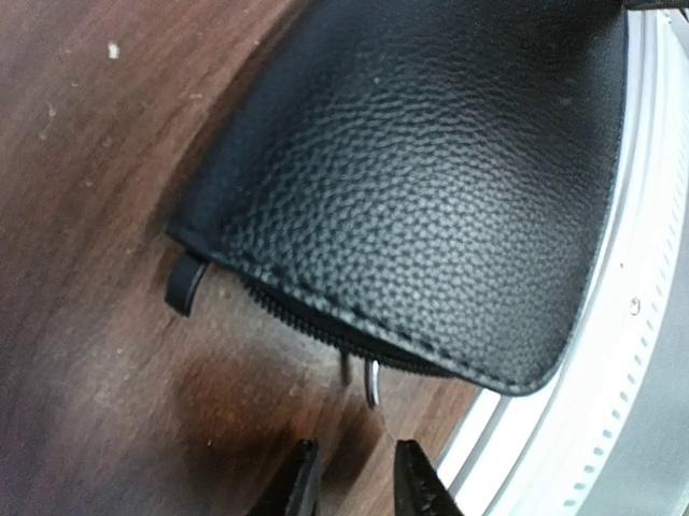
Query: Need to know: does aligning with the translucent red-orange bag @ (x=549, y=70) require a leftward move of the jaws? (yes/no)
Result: I can't spot any translucent red-orange bag.
Query: Point to the flat black grained-leather zip case.
Result: (x=431, y=183)
